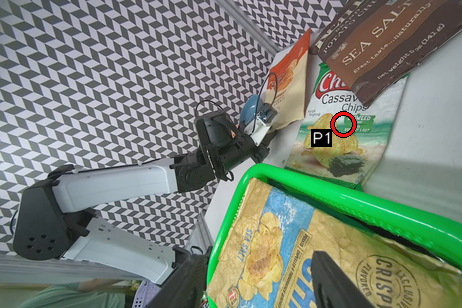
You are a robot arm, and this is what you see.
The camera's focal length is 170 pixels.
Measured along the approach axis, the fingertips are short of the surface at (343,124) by 253 millimetres.
